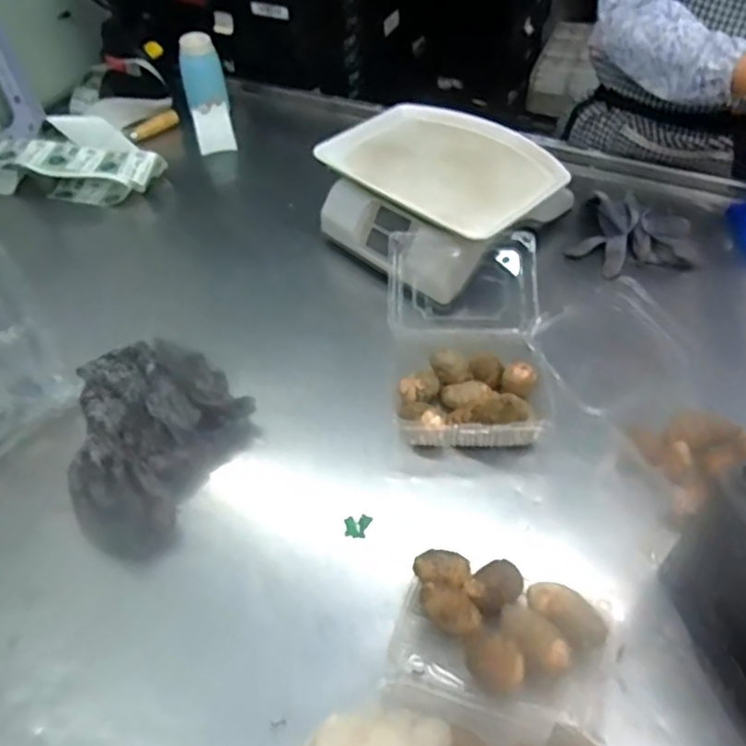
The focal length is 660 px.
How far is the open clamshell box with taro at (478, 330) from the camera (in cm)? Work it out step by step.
Edge pixels: (431, 230), (431, 447)
Physical span ≈ 24.7 cm
Apparent span = 447 − 230 = 217 px
Distance = focal length × physical span / apparent span = 660 × 24.7 / 217 = 75.1 cm
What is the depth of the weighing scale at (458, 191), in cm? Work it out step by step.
Edge pixels: (321, 208), (571, 206)
Physical span ≈ 34.3 cm
Apparent span = √((571 − 321)² + (208 − 206)²) = 250 px
Distance = focal length × physical span / apparent span = 660 × 34.3 / 250 = 90.6 cm
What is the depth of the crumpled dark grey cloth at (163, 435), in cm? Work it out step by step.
Edge pixels: (159, 337), (159, 554)
Physical span ≈ 23.4 cm
Apparent span = 554 − 337 = 217 px
Distance = focal length × physical span / apparent span = 660 × 23.4 / 217 = 71.2 cm
